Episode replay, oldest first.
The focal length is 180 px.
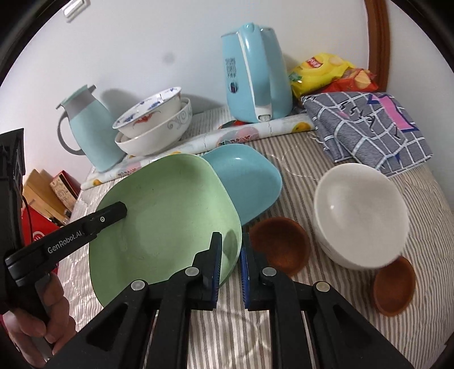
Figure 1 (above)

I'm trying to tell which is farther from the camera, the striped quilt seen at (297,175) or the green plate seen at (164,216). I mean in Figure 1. the striped quilt
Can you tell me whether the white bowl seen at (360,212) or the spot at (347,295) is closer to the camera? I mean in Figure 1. the spot at (347,295)
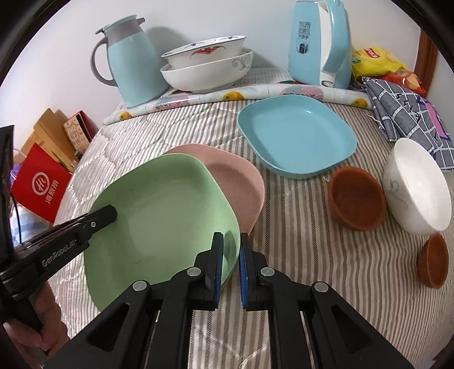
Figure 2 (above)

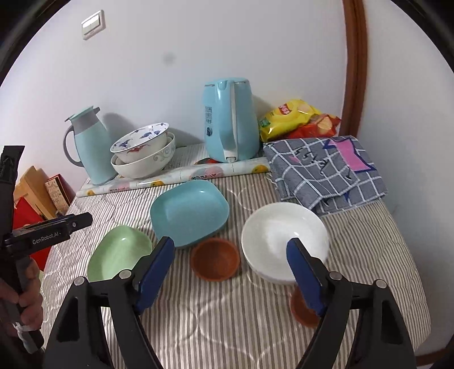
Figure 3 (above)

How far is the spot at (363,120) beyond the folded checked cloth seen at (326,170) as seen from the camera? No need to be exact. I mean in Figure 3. around 10 centimetres
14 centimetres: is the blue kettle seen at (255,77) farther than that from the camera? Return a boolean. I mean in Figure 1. true
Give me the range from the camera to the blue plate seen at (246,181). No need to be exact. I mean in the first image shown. around 26 centimetres
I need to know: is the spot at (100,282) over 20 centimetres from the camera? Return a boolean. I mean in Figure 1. false
